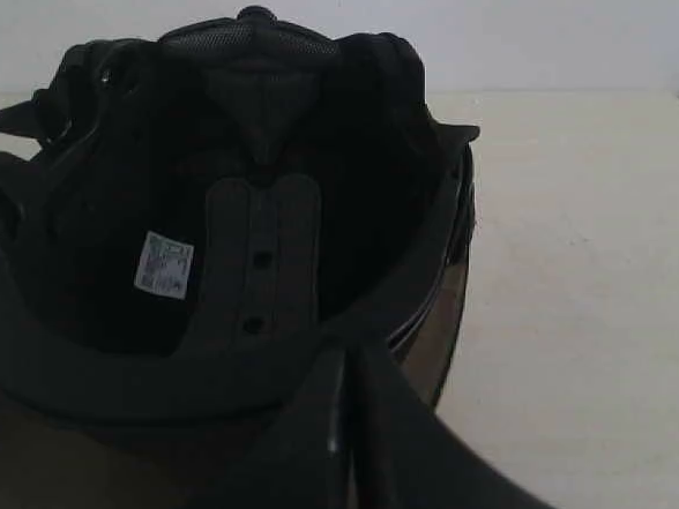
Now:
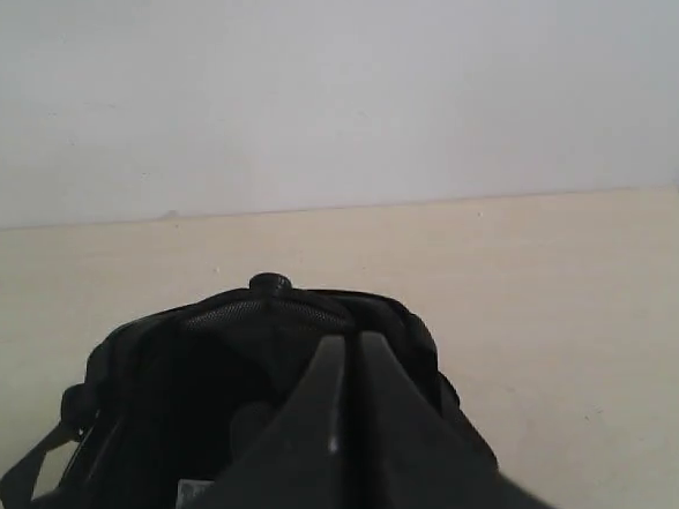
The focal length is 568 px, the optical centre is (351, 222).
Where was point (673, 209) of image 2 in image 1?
[668, 107]
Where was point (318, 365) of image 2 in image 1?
on the gripper
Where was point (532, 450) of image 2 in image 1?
[514, 264]
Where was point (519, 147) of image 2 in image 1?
[517, 30]
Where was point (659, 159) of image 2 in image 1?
[657, 57]
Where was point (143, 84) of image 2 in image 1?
out of view
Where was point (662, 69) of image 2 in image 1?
out of view
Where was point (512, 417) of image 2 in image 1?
[495, 240]
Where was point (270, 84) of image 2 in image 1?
out of view
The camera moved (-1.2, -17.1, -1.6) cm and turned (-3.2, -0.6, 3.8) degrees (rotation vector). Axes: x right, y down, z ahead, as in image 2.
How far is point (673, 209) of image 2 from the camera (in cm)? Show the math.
In image 1: (668, 107)
Lens distortion: small
With the camera's turn undone = (668, 107) rotated by (3.2, 0.6, -3.8) degrees = (671, 51)
Disparity in y = 51 − 209 = -158 px
Pixels from centre = 51 − 222 = -171 px
Depth = (focal length × move down − pixels from centre × move ahead) ÷ disparity = (568 × (-17.1) − (-171) × (-1.6)) ÷ (-158) = (-9712.8 − 273.6) ÷ (-158) = -9986.4 ÷ (-158) = 63.2 cm
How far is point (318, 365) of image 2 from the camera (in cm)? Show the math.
In image 1: it moves with the camera, so can't triangulate
Depth ≈ 10.0 cm
